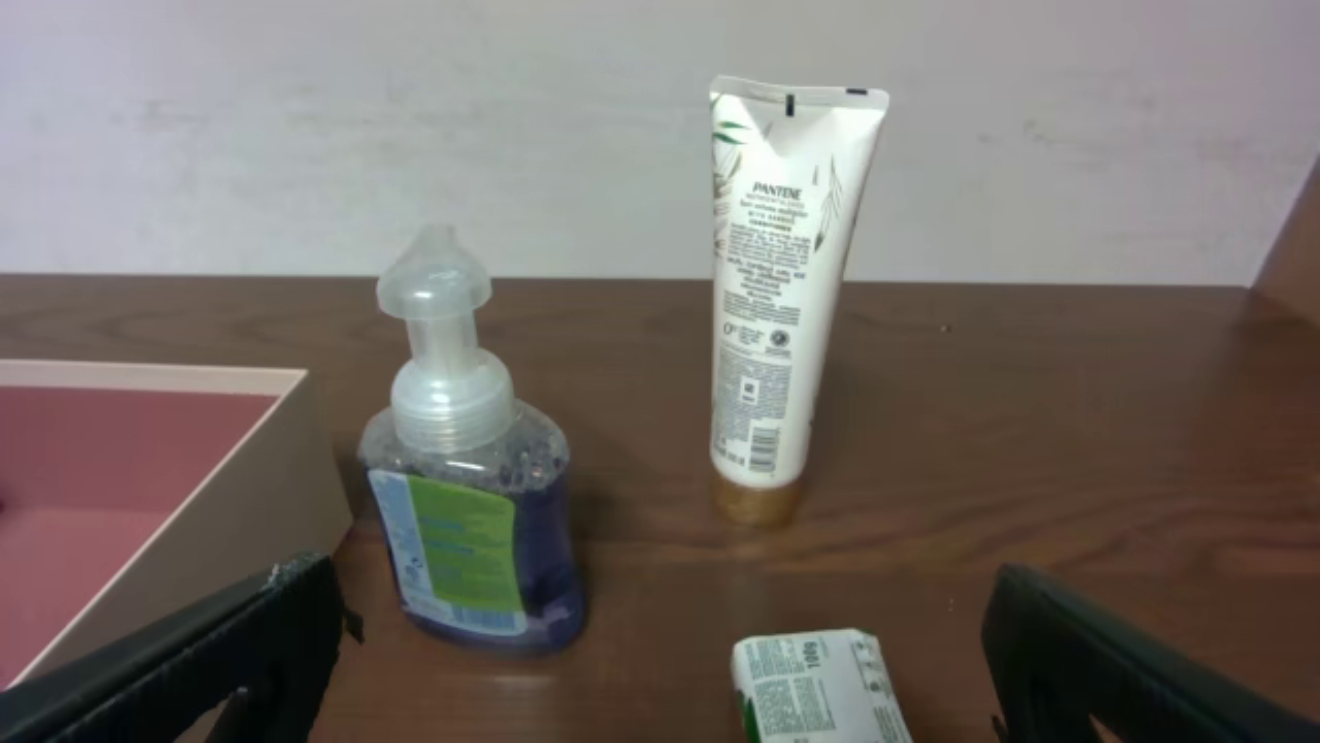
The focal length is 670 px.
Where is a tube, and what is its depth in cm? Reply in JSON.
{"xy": [795, 135], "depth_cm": 26.0}
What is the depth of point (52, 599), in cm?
30.0
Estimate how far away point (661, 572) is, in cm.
31.9
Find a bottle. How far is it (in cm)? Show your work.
Pixel: (460, 453)
Edge pixels: (368, 474), (550, 421)
Apparent size = √((550 − 368)² + (474 − 421)²) = 190 px
Real size ≈ 6.7 cm
Distance = focal length × real size ÷ apparent size = 670 × 6.7 ÷ 190 = 23.6 cm
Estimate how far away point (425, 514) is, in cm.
23.8
